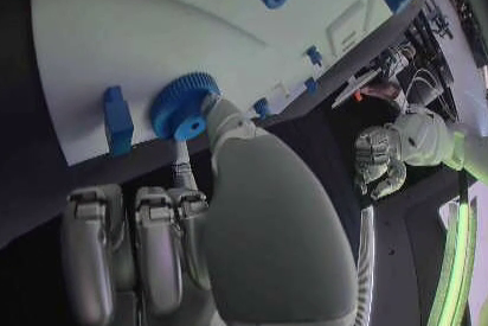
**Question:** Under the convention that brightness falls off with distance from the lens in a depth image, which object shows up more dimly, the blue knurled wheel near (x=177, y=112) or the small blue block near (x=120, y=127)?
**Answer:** the blue knurled wheel

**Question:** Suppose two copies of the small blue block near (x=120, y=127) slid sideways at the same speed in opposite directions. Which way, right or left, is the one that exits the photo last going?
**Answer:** right

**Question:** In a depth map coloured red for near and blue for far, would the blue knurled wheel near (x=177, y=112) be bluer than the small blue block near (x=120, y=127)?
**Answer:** yes

